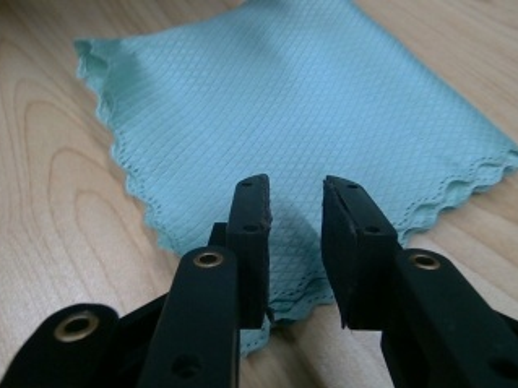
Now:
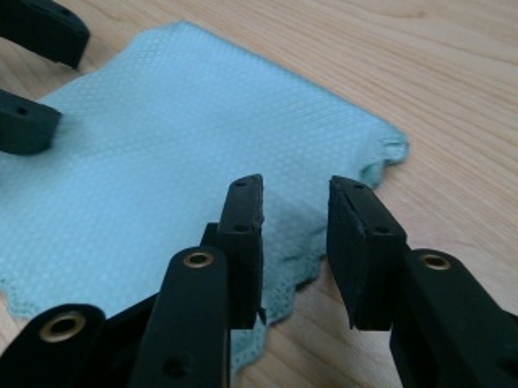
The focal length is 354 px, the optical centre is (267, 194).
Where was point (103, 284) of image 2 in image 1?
hidden
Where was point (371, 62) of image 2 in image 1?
[491, 64]
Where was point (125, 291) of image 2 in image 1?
hidden
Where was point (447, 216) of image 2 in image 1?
out of view
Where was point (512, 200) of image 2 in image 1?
out of view
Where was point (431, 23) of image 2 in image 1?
out of view
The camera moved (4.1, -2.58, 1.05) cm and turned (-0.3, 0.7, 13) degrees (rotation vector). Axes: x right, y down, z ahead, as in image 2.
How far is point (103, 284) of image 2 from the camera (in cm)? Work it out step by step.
Same point in image 1: hidden, so can't triangulate
Depth by eye ~ 9.6 cm
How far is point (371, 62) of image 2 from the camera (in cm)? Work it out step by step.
Same point in image 1: (491, 64)
Lens distortion: small
Without the rotation = (491, 64) rotated by (0.3, -0.7, -13) degrees = (451, 16)
Parallax in x = 451 - 371 = 80 px
Pixels from centre = 451 - 267 = 184 px
Depth = (focal length * move right - pixels from centre * move ahead) / parallax = (354 * 4.1 - 184 * 1.05) / 80 = (1451.4 - 193.2) / 80 = 1258.2 / 80 = 15.7 cm
